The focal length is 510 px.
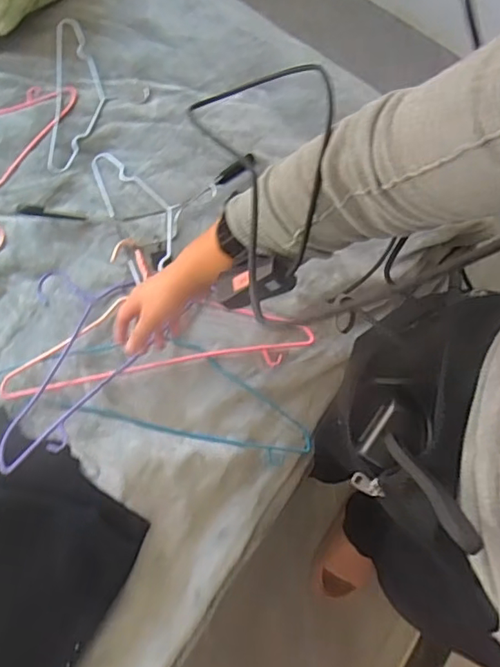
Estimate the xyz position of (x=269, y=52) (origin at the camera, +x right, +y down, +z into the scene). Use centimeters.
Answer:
(3.8, -49.4, 83.6)

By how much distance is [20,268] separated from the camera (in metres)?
0.724

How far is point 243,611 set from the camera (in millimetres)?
1450

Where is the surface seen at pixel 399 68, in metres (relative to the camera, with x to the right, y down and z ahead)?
(0.465, -0.827, 1.548)

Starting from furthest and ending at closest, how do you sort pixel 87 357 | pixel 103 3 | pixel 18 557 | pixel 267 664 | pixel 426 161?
pixel 267 664
pixel 103 3
pixel 87 357
pixel 18 557
pixel 426 161

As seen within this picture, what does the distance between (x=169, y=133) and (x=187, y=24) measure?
0.227m

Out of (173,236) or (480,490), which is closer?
(480,490)

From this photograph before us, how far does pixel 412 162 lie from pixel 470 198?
3.7 centimetres

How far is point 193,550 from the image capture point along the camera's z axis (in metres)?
0.741

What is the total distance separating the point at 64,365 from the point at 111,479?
162mm

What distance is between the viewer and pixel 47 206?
0.729 meters

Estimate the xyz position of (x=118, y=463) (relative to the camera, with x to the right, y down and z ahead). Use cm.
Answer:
(-17.8, 16.7, 70.2)

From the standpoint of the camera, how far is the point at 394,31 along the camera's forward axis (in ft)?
4.906

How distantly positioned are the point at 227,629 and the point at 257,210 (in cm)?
129.0

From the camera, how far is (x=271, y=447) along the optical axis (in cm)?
76.6

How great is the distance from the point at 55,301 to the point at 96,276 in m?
0.069

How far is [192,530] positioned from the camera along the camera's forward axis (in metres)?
0.741

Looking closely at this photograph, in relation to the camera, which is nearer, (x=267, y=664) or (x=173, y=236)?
(x=173, y=236)

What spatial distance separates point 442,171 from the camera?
0.294 meters

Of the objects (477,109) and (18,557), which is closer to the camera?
(477,109)

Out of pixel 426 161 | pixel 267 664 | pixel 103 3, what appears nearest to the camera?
pixel 426 161

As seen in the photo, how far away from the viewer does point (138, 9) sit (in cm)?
80.2

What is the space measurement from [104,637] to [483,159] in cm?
69.3
